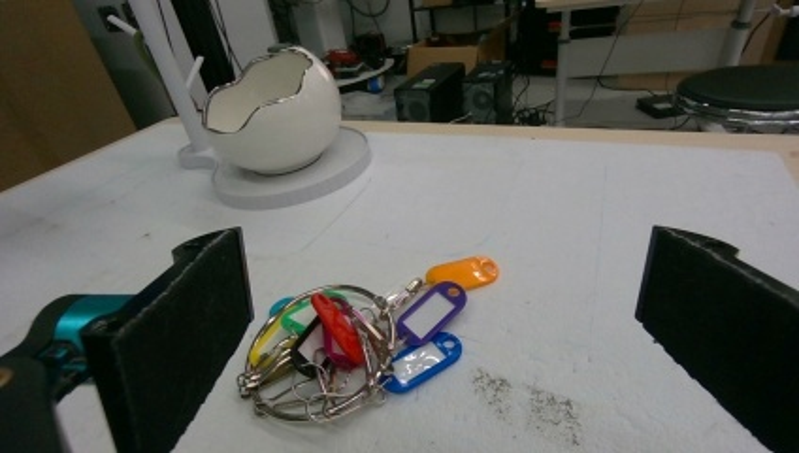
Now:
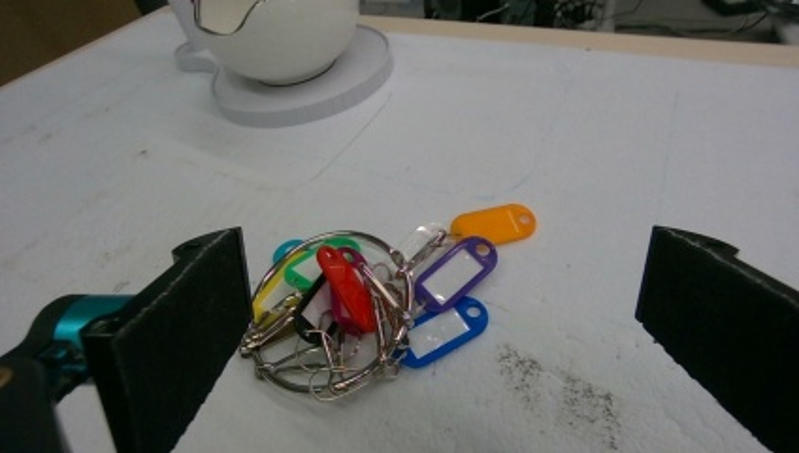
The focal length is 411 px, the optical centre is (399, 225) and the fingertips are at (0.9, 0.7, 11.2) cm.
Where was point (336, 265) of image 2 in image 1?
[328, 309]
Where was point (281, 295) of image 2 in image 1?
[278, 339]
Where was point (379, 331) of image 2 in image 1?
[367, 362]
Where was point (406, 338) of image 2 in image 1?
[390, 366]
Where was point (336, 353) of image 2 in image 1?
[329, 385]
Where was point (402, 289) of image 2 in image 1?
[385, 327]
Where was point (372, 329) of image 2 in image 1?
[360, 361]
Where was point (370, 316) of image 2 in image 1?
[358, 350]
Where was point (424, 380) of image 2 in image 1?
[409, 403]
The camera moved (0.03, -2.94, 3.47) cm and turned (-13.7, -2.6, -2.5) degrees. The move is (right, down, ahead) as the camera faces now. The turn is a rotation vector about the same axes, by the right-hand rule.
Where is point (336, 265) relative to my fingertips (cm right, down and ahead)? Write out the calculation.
Match in image 1: (328, 309)
Lens distortion: small
With the camera's turn undone = (328, 309) rotated by (13.7, 2.6, 2.5) degrees = (347, 207)
Disparity in y = 207 - 265 = -58 px
Pixels from centre = 207 - 225 = -18 px
Depth = (focal length * move down - pixels from centre * move ahead) / disparity = (411 * (-2.94) - (-18) * 3.47) / (-58) = (-1208.34 - (-62.46)) / (-58) = -1145.88 / (-58) = 19.8 cm
Right of the camera = (x - centre x) * depth / focal length = (336 - 399) * 19.8 / 411 = -3.0 cm
Down from the camera = (y - centre y) * depth / focal length = (265 - 225) * 19.8 / 411 = 1.9 cm
Offset = (right, down, depth) - fingertips = (-3.0, 1.9, 19.8) - (0.9, 0.7, 11.2) = (-3.9, 1.2, 8.6) cm
Is that point where the fingertips would close? no
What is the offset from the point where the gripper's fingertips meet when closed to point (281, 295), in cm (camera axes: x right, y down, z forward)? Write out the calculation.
Match in image 1: (278, 339)
Lens distortion: small
With the camera's turn undone = (278, 339) rotated by (13.7, 2.6, 2.5) degrees = (299, 233)
Disparity in y = 233 - 295 = -62 px
Pixels from centre = 233 - 225 = 8 px
Depth = (focal length * move down - pixels from centre * move ahead) / disparity = (411 * (-2.94) - 8 * 3.47) / (-62) = (-1208.34 - 27.76) / (-62) = -1236.1 / (-62) = 19.9 cm
Right of the camera = (x - centre x) * depth / focal length = (281 - 399) * 19.9 / 411 = -5.7 cm
Down from the camera = (y - centre y) * depth / focal length = (295 - 225) * 19.9 / 411 = 3.4 cm
Offset = (right, down, depth) - fingertips = (-5.7, 3.4, 19.9) - (0.9, 0.7, 11.2) = (-6.6, 2.7, 8.7) cm
Is that point where the fingertips would close? no
